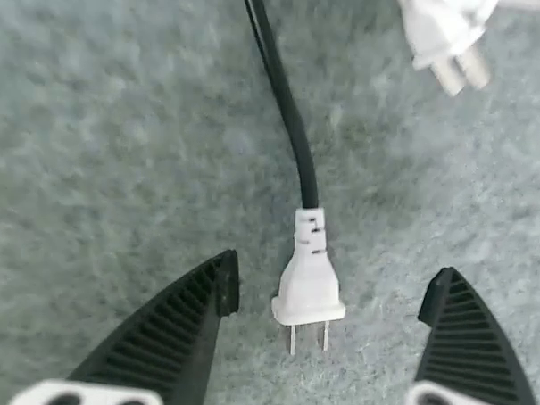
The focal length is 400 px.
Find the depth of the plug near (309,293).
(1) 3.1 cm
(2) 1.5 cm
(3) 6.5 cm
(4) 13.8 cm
(4)
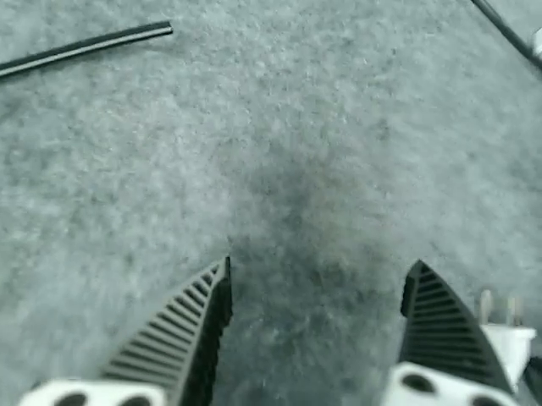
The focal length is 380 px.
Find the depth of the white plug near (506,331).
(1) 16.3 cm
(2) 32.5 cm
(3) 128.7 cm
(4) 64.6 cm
(1)
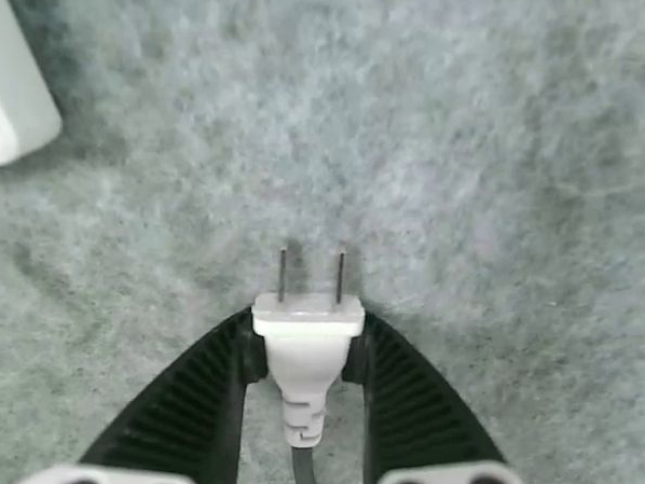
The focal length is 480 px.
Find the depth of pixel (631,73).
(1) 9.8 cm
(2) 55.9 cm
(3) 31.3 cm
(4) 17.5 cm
(1)
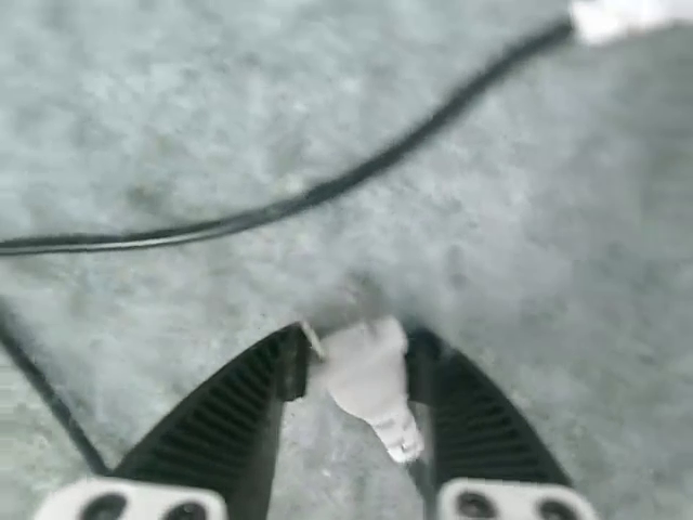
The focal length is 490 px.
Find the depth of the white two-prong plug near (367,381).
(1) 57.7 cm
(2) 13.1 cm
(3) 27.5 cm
(2)
